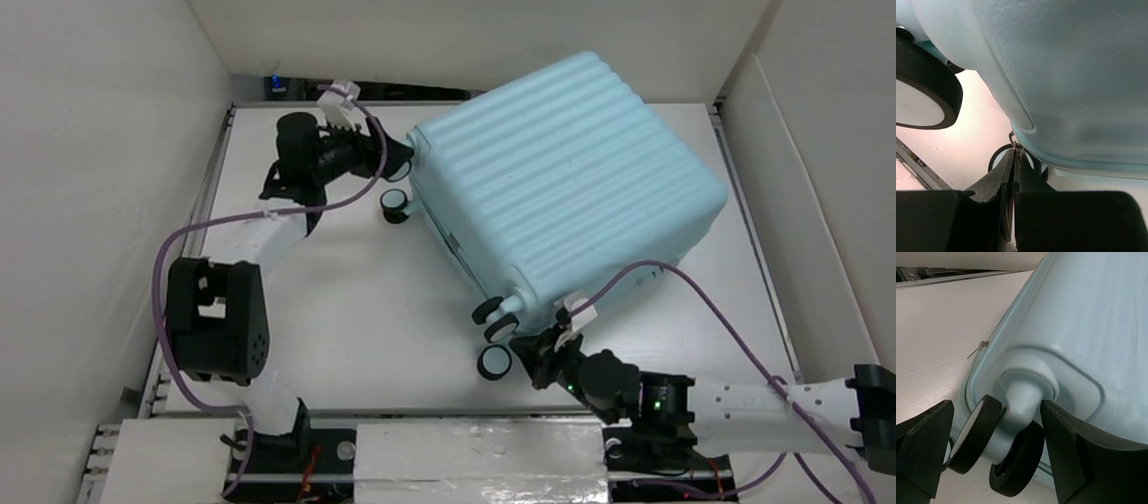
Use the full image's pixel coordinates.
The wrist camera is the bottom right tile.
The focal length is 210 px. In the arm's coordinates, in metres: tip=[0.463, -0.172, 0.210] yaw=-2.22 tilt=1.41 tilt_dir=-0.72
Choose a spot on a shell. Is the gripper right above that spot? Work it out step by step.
Shell: pixel (1097, 320)
Spot straight below the gripper: (995, 403)
Gap right in the image ≈ 0.072 m
Gap up in the image ≈ 0.070 m
Image right, in the arm's axes = (cos(yaw), sin(yaw)) = (cos(-2.22), sin(-2.22)) = (-0.605, -0.797)
Image up, in the arm's axes = (-sin(yaw), cos(yaw)) = (0.797, -0.605)
Move = gap right × image right + gap up × image up = 0.072 × (-0.605, -0.797) + 0.070 × (0.797, -0.605) = (0.012, -0.100) m
Goal = tip + move = (0.463, -0.172) + (0.012, -0.100) = (0.475, -0.272) m
Distance to move = √(0.012² + (-0.100)²) = 0.101 m
Lined up (within 0.02 m)? 0.101 ≥ 0.02, so no
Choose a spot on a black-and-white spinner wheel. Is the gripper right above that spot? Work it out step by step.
Black-and-white spinner wheel: pixel (976, 433)
Spot straight below the gripper: (995, 403)
Gap right in the image ≈ -0.017 m
Gap up in the image ≈ -0.025 m
Image right, in the arm's axes = (cos(yaw), sin(yaw)) = (cos(-2.22), sin(-2.22)) = (-0.605, -0.797)
Image up, in the arm's axes = (-sin(yaw), cos(yaw)) = (0.797, -0.605)
Move = gap right × image right + gap up × image up = -0.017 × (-0.605, -0.797) + (-0.025) × (0.797, -0.605) = (-0.010, 0.029) m
Goal = tip + move = (0.463, -0.172) + (-0.010, 0.029) = (0.453, -0.143) m
Distance to move = √((-0.010)² + 0.029²) = 0.031 m
Lined up (within 0.02 m)? 0.031 ≥ 0.02, so no
